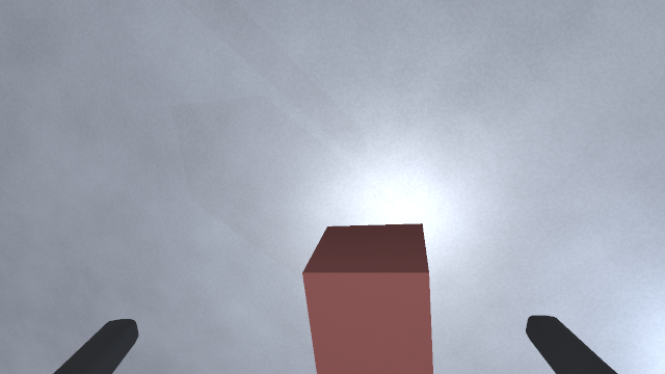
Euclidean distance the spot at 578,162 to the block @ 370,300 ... 0.069 metres
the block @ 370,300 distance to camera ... 0.087 metres
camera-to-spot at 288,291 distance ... 0.128 metres
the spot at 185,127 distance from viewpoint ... 0.118 metres
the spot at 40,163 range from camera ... 0.133 metres
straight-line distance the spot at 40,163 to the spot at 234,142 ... 0.081 metres
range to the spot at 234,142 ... 0.116 metres
